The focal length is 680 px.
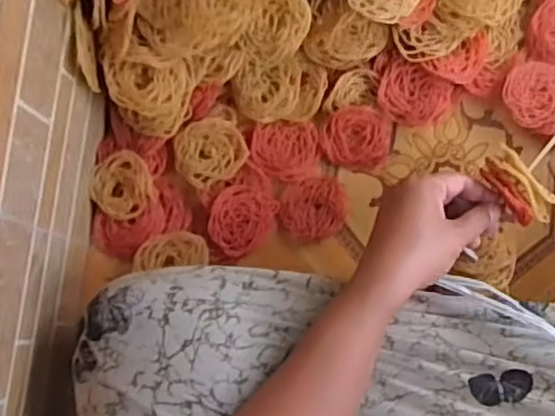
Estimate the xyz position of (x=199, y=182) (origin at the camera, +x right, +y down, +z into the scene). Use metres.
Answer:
(-0.063, -0.020, 0.596)

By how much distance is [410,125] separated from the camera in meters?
0.591

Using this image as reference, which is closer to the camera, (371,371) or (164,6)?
(371,371)

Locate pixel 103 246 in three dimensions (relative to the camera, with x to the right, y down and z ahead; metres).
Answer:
(-0.146, 0.035, 0.612)

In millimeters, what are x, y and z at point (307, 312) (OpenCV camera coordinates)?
(22, 75, 485)

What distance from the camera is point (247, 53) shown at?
1.902 ft

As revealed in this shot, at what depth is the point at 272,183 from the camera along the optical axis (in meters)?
0.598

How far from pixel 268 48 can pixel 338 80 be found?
0.221 ft

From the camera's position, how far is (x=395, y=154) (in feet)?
1.960

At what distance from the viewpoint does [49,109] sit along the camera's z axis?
536 millimetres

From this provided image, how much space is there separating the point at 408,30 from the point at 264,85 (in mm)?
129

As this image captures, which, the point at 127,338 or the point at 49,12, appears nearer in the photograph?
the point at 127,338

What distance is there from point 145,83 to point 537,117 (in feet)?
1.060

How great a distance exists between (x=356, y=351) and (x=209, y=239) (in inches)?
8.06

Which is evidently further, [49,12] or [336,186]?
[336,186]

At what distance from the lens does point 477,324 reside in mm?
468

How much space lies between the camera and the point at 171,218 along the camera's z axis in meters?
0.607

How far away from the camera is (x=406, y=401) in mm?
453

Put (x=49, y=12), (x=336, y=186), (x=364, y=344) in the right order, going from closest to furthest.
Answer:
(x=364, y=344) → (x=49, y=12) → (x=336, y=186)

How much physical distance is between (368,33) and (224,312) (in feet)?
0.881

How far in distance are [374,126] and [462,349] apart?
22.1 centimetres

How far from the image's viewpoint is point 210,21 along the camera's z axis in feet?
1.791

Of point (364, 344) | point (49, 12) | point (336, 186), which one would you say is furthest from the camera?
point (336, 186)
